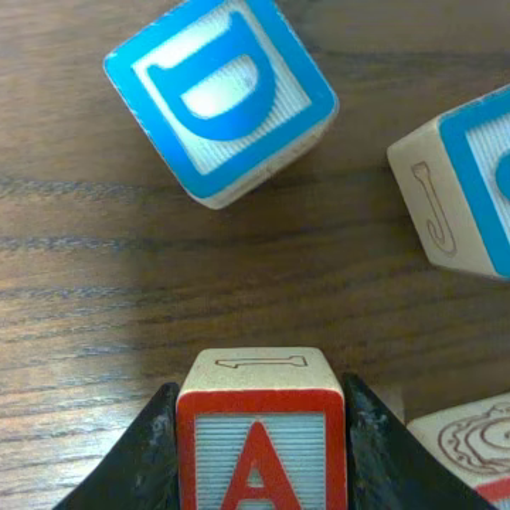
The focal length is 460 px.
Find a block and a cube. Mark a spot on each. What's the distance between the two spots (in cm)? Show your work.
Block: pixel (218, 80), depth: about 7.8 cm
Cube: pixel (259, 404), depth: about 7.9 cm
Offset across the image: about 5.6 cm
Depth offset = 7.9 - 7.8 = 0.1 cm
Distance = sqrt(offset across the image^2 + depth offset^2) = sqrt(5.6^2 + 0.1^2) = 5.6 cm
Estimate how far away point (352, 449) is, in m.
0.085
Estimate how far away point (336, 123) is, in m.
0.109
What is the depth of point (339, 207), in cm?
11.0
